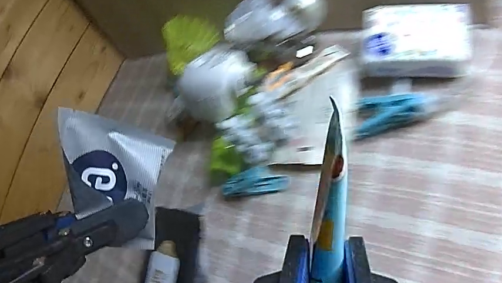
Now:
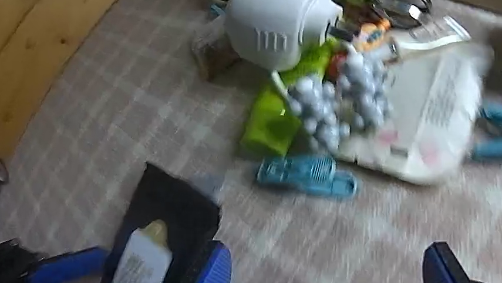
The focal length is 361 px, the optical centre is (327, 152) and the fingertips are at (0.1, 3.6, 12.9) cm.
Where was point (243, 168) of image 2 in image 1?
[216, 192]
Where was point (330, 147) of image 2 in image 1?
[260, 159]
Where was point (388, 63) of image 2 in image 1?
[290, 93]
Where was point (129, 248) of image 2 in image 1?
[151, 267]
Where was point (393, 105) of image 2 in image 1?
[299, 120]
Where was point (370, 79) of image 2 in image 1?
[273, 107]
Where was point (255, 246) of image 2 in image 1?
[231, 240]
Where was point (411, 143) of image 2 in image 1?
[314, 141]
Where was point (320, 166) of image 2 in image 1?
[259, 173]
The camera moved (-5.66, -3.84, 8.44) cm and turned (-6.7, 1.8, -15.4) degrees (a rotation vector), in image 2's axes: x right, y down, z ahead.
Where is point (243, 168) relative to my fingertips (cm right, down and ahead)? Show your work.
Match in image 1: (216, 192)
Lens distortion: small
With the camera's turn undone = (216, 192) rotated by (6.7, -1.8, 15.4) degrees = (203, 118)
Disparity in y = 118 - 168 = -50 px
Pixels from centre = 118 - 152 = -34 px
Depth = (focal length * move down - pixels from centre * move ahead) / disparity = (361 * (-3.84) - (-34) * 8.44) / (-50) = (-1386.24 - (-286.96)) / (-50) = -1099.28 / (-50) = 22.0 cm
Right of the camera = (x - centre x) * depth / focal length = (243 - 327) * 22.0 / 361 = -5.1 cm
Down from the camera = (y - centre y) * depth / focal length = (168 - 152) * 22.0 / 361 = 1.0 cm
From the fingertips = (right, down, depth) - fingertips = (-5.1, 1.0, 22.0) - (0.1, 3.6, 12.9) = (-5.2, -2.6, 9.1) cm
If I closed now, would that point be between the fingertips? no
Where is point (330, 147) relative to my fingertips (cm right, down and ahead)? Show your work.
Match in image 1: (260, 159)
Lens distortion: small
With the camera's turn undone = (260, 159) rotated by (6.7, -1.8, 15.4) degrees = (254, 97)
Disparity in x = 254 - 330 = -76 px
Pixels from centre = 254 - 327 = -73 px
Depth = (focal length * move right - pixels from centre * move ahead) / disparity = (361 * (-5.66) - (-73) * 8.44) / (-76) = (-2043.26 - (-616.12)) / (-76) = -1427.14 / (-76) = 18.8 cm
Right of the camera = (x - centre x) * depth / focal length = (330 - 327) * 18.8 / 361 = 0.2 cm
Down from the camera = (y - centre y) * depth / focal length = (147 - 152) * 18.8 / 361 = -0.3 cm
From the fingertips = (right, down, depth) - fingertips = (0.2, -0.3, 18.8) - (0.1, 3.6, 12.9) = (0.1, -3.9, 5.9) cm
If I closed now, would that point be between the fingertips? no
